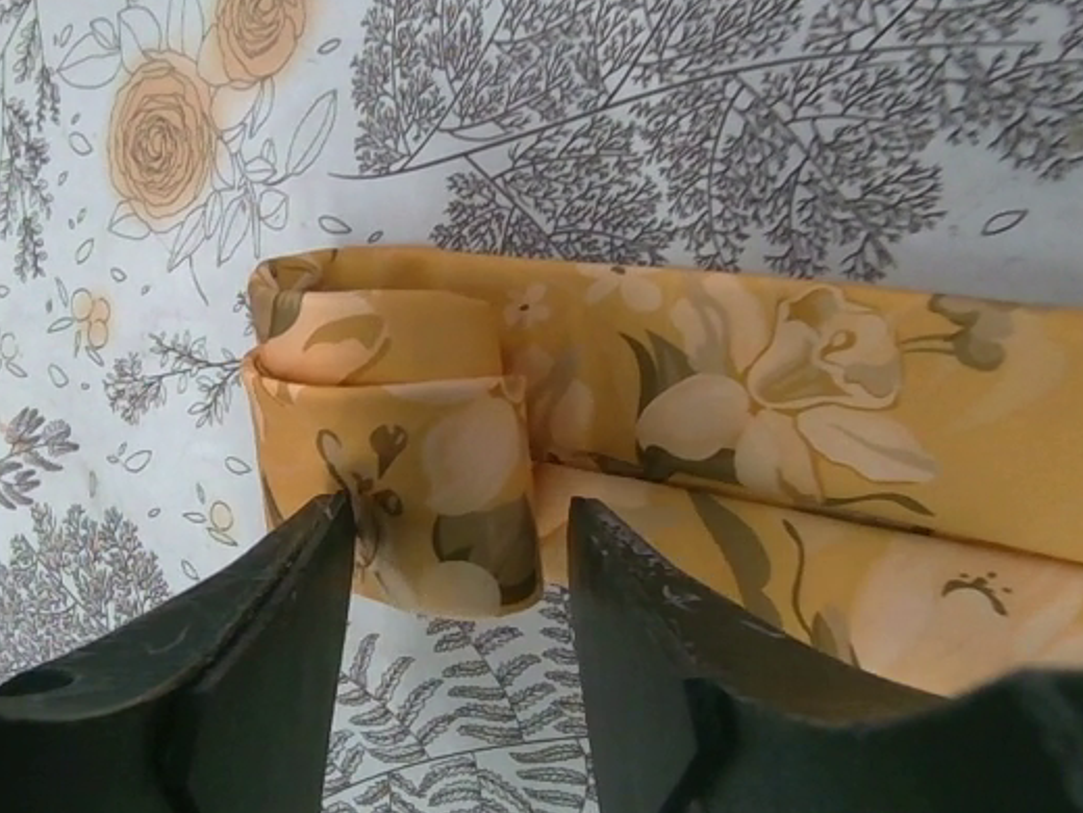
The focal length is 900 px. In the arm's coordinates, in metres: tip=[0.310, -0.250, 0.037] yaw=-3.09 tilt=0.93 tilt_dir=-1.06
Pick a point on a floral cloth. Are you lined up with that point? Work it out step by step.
Floral cloth: at (959, 476)
Going straight down, the gripper lands at: (451, 516)
Offset right in the picture ≈ 0.074 m
Offset up in the picture ≈ 0.010 m
Picture right, in the arm's axes = (cos(yaw), sin(yaw)) = (cos(-3.09), sin(-3.09)) = (-0.999, -0.052)
Picture up, in the arm's axes = (-sin(yaw), cos(yaw)) = (0.052, -0.999)
Move = offset right × picture right + offset up × picture up = 0.074 × (-0.999, -0.052) + 0.010 × (0.052, -0.999) = (-0.073, -0.014) m
Target = tip + move = (0.310, -0.250) + (-0.073, -0.014) = (0.237, -0.264) m
Length of the move = √((-0.073)² + (-0.014)²) = 0.074 m
Lined up (within 0.02 m)? 0.074 ≥ 0.02, so no
